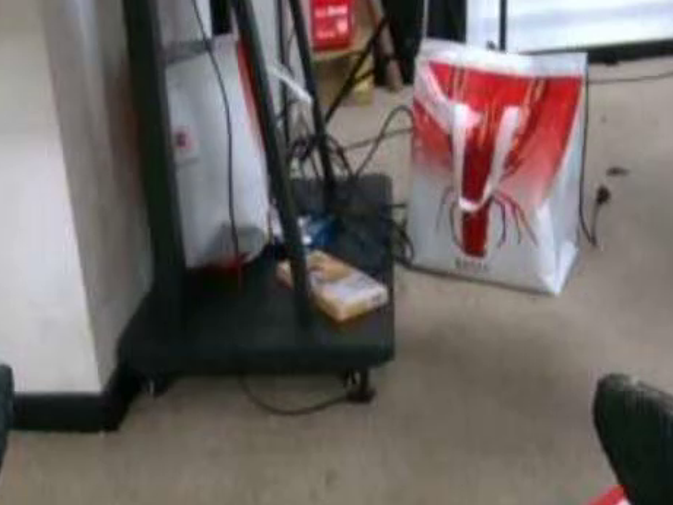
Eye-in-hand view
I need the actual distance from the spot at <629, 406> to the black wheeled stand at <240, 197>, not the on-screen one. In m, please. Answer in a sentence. It's about 1.060 m.
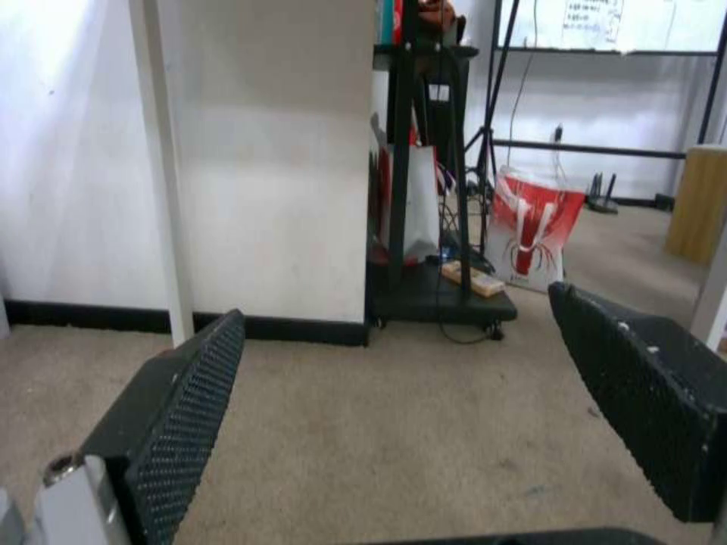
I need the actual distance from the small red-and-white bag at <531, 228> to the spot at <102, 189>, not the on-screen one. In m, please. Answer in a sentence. It's about 1.270 m.
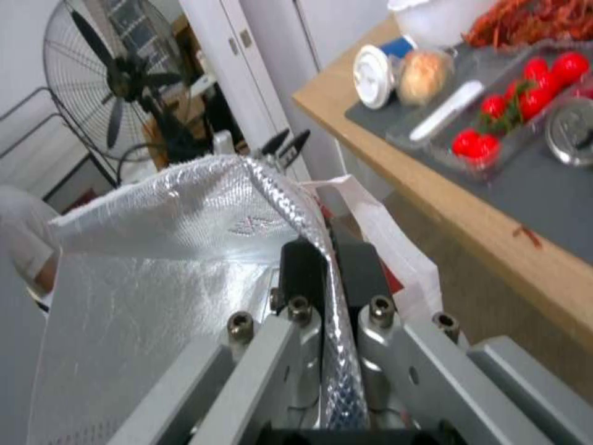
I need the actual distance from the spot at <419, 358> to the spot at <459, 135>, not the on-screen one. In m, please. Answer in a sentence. It's about 0.355 m.
